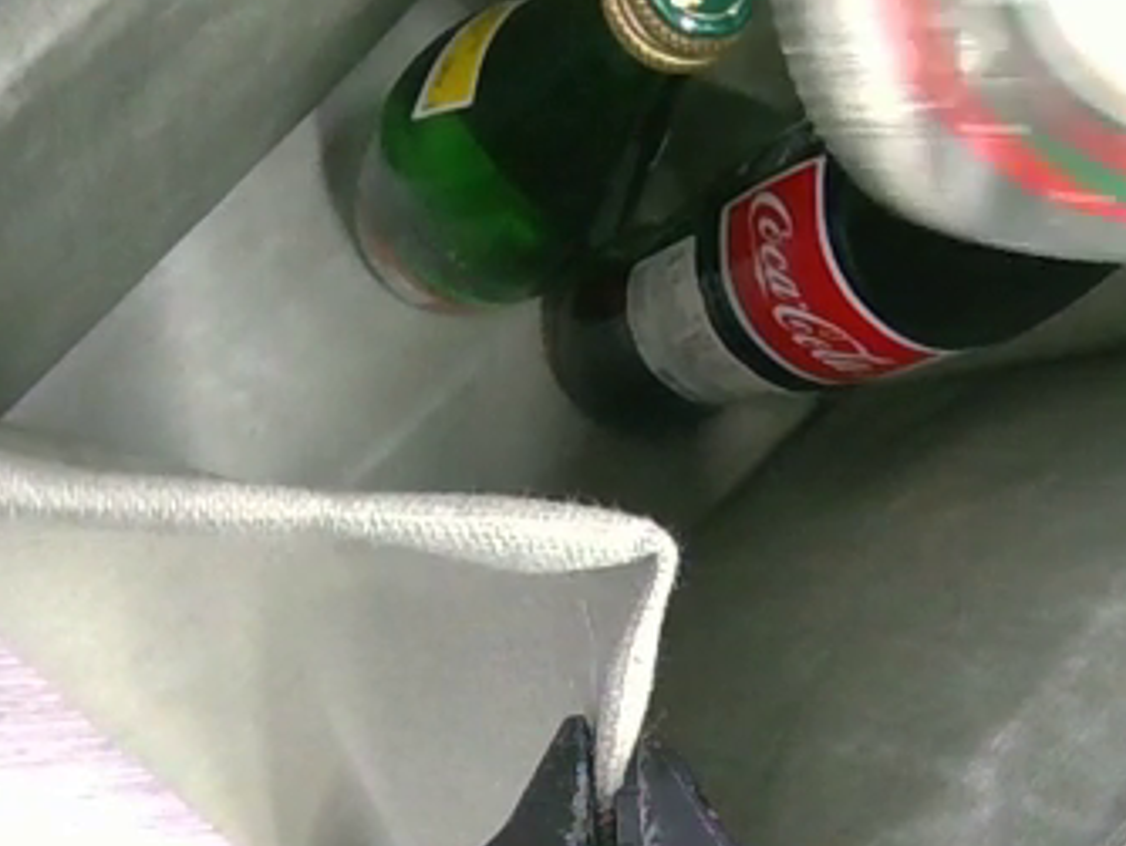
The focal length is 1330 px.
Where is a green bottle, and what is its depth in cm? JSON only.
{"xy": [534, 106], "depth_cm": 28.6}
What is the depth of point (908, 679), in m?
0.216
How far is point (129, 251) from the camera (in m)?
0.319
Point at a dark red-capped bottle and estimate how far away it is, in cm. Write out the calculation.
Pixel: (797, 288)
Opposite edges: (779, 143), (851, 385)
Size in pixels = √((851 - 779)² + (385 - 143)²) = 252 px
Real size ≈ 5.6 cm
Distance = focal length · real size / size in pixels = 1330 · 5.6 / 252 = 29.6 cm
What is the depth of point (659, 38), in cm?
24.2
